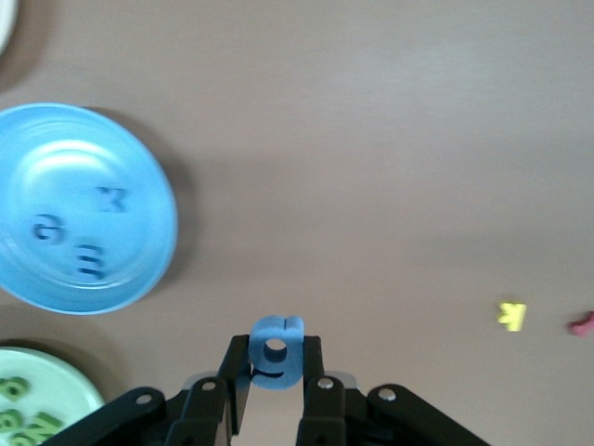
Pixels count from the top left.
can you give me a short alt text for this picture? a black robot gripper holds a blue letter above a table with plates and small colourful letters.
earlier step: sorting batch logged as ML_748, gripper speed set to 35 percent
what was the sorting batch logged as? the sorting batch was logged as ML_748.
Find the distance between the yellow letter at (510, 315) and the camera. I need it in inches. Format: JSON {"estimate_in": 15.1}
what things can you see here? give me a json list ["blue plate", "pale green plate", "blue letters", "green letters", "yellow letter", "pinkish-red piece", "black gripper", "edge of a whitish round item", "table surface"]
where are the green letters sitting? on the pale green plate
Depth of the point at (69, 32) from the viewer? I need it in inches. Format: JSON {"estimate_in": 12.1}
